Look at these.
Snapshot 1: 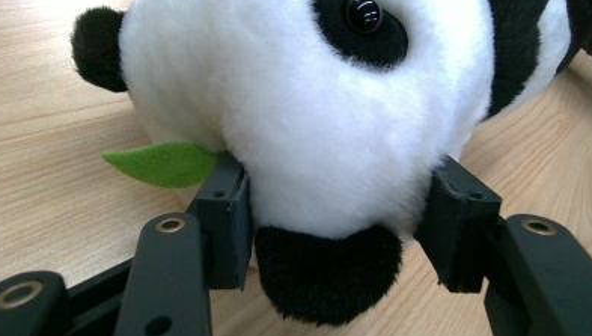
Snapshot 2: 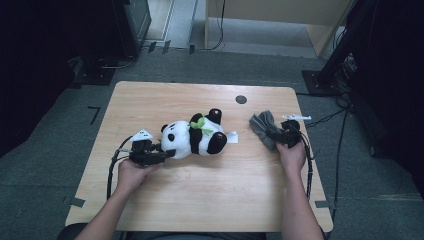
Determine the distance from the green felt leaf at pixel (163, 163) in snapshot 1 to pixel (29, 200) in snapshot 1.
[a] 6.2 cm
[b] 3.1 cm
[a]
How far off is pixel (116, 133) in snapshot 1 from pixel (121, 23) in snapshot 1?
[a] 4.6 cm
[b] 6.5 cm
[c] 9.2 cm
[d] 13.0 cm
[b]
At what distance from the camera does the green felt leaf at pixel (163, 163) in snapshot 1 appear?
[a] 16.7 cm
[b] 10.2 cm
[b]
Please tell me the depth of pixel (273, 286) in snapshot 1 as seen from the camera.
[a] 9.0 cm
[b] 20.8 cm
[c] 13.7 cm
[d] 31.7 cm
[a]
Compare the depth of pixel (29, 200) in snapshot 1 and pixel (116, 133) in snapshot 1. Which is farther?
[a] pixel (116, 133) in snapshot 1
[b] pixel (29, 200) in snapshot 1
[a]
